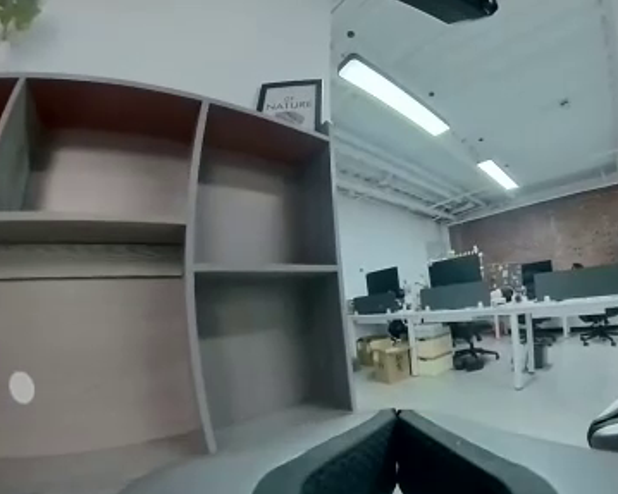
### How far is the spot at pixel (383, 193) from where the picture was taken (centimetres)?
Maybe 437.5 cm.

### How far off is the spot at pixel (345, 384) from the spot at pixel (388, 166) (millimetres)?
I'd say 3591 mm.

